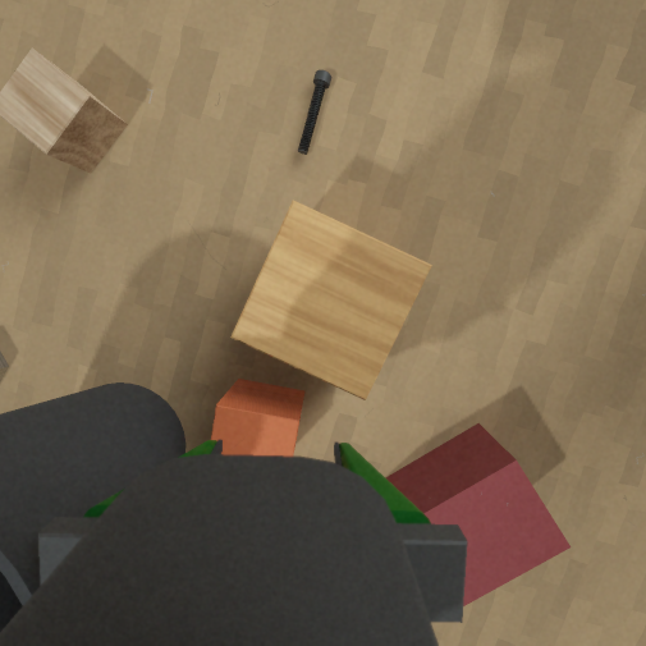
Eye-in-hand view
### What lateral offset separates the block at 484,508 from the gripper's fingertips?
3.1 inches to the right

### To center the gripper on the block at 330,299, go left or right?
right

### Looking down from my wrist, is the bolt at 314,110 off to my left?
no

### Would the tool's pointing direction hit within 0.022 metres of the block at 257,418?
yes

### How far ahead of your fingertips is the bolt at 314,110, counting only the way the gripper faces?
about 1.7 inches

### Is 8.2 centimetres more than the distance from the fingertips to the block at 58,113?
no

